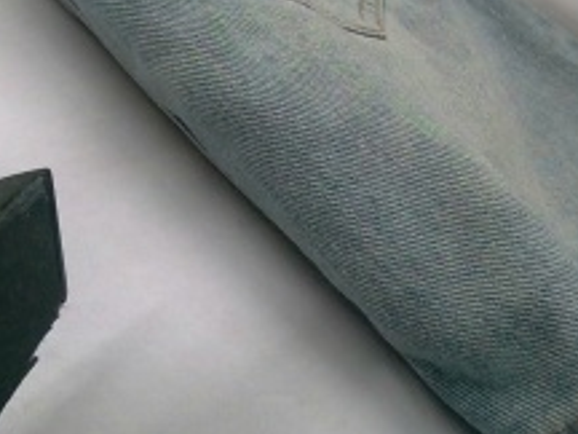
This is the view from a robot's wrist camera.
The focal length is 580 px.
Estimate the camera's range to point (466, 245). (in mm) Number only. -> 137
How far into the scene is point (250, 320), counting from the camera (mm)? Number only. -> 139
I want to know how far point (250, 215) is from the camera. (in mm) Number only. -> 160
